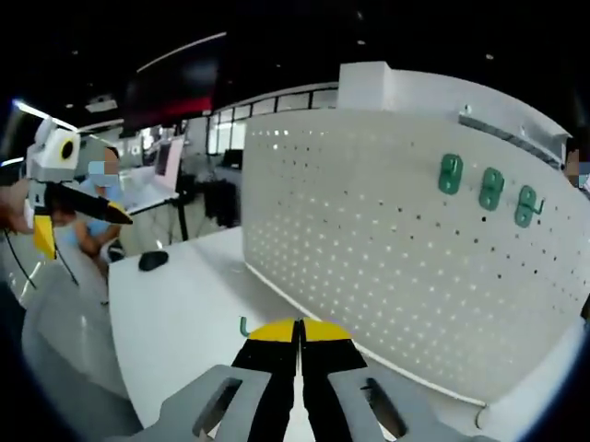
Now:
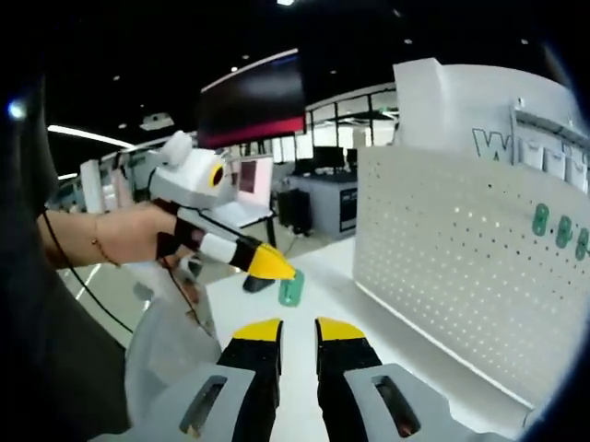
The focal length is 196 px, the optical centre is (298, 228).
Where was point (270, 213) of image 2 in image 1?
[176, 195]
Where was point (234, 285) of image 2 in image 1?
[131, 265]
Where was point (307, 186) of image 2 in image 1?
[234, 177]
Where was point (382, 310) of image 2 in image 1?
[274, 295]
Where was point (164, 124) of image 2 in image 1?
[108, 107]
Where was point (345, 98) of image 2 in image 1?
[286, 94]
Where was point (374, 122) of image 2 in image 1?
hidden
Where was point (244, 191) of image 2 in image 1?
[159, 174]
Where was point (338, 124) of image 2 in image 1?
hidden
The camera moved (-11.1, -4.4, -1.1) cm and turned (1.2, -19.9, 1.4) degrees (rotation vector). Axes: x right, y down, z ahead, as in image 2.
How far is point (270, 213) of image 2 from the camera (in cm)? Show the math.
Match in image 1: (176, 195)
Lens distortion: too large to triangulate
Estimated depth: about 80.8 cm
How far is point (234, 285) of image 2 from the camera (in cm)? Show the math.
Match in image 1: (131, 265)
Lens distortion: too large to triangulate
Estimated depth: about 54.8 cm
